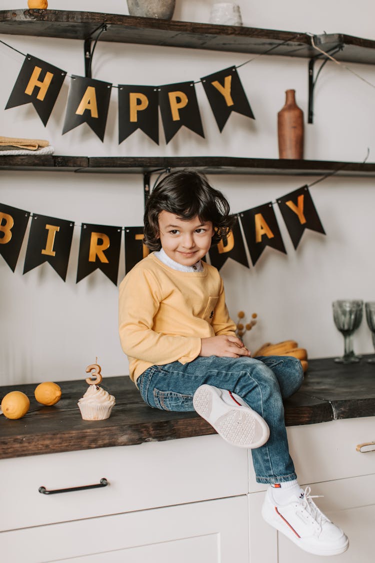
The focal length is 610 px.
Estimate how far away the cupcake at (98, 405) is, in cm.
138.3
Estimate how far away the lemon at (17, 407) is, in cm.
140.7
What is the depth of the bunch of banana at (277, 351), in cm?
192.4
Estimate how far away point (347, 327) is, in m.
2.105
